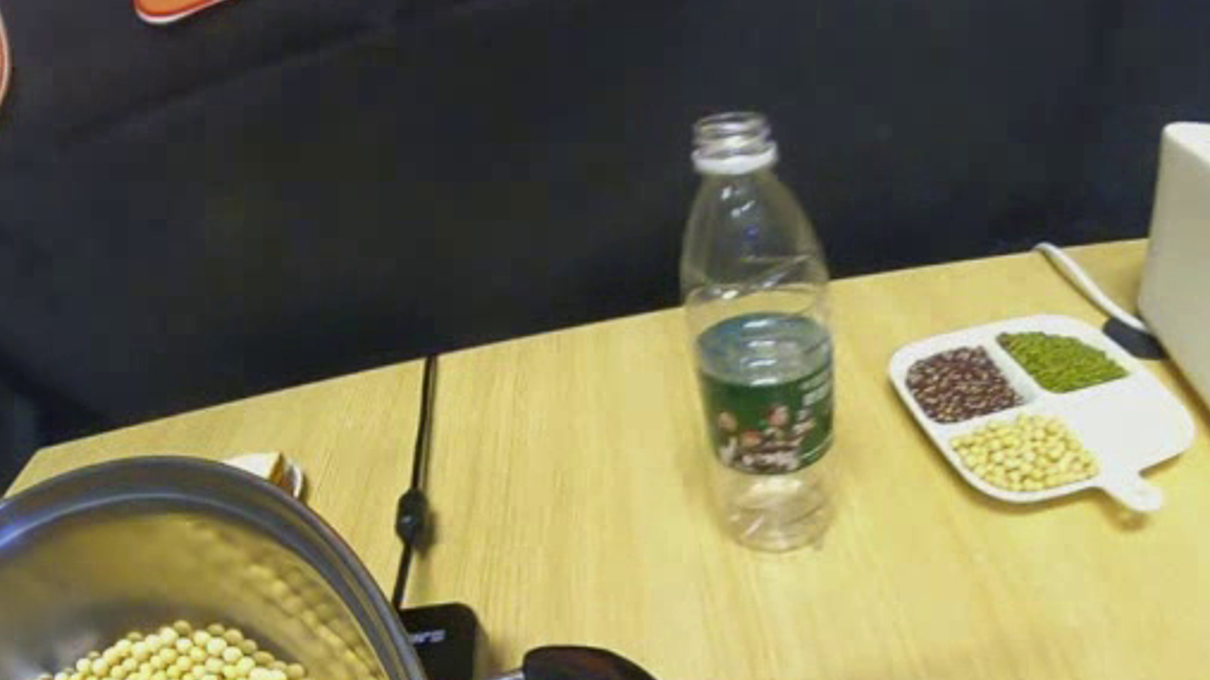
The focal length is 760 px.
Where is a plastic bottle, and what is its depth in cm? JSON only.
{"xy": [755, 258], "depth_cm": 25.9}
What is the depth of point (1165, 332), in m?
0.357
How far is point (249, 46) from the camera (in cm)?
45.3
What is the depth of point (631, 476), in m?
0.432
